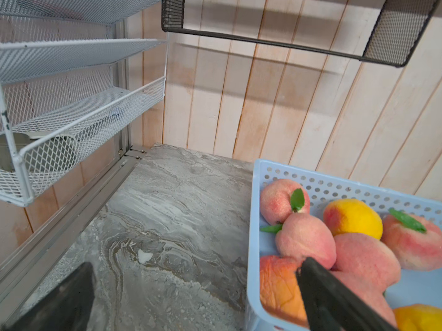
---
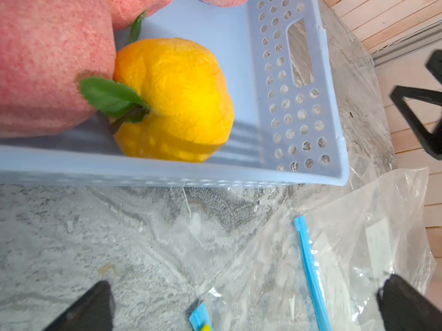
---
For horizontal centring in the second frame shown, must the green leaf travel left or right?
right
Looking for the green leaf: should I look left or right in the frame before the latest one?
right
